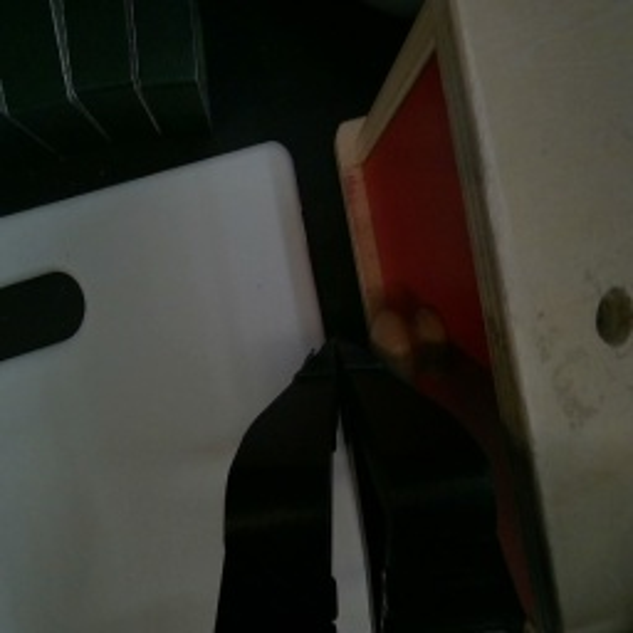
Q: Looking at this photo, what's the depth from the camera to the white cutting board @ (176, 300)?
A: Somewhere near 17.3 cm.
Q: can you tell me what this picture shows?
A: a black gripper reaches between a white cutting board and a pale wooden box-like object with a red panel and a small knob, in dim light.
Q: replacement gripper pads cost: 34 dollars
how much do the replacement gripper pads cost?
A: 34 dollars
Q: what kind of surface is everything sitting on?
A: it looks like a very dark, nearly black surface.
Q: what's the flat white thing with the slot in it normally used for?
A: chopping food on
